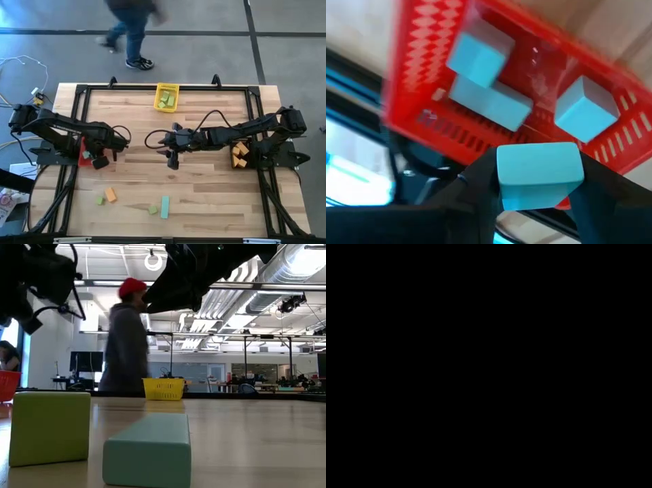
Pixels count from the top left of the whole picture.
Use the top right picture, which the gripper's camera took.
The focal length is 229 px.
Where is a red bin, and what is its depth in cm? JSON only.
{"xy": [637, 107], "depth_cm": 14.3}
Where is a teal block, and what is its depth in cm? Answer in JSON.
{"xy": [538, 169], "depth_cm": 8.0}
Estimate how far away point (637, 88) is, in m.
0.108
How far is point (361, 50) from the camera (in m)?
0.198
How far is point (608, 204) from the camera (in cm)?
6.4
